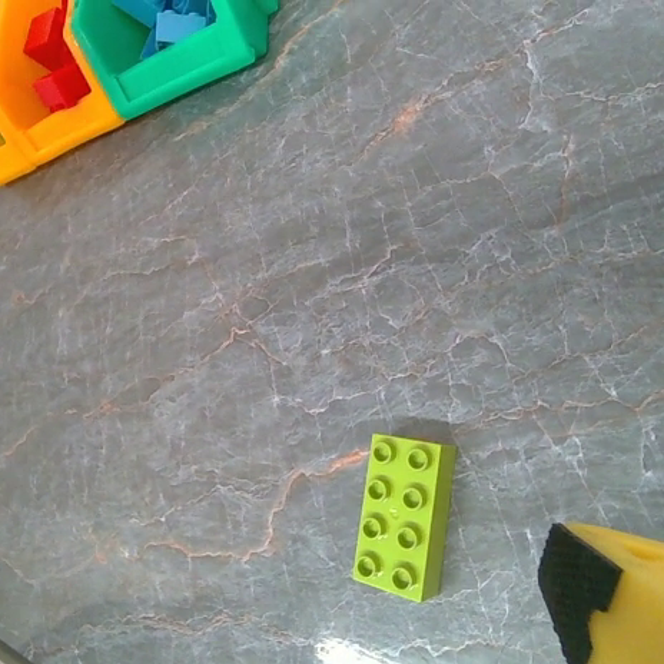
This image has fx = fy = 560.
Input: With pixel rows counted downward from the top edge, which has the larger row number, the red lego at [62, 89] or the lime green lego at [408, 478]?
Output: the lime green lego
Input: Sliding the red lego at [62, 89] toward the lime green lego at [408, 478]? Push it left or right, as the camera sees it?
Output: right
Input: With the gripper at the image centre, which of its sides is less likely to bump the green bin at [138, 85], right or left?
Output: right
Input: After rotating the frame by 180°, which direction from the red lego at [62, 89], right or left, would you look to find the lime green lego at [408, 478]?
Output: left
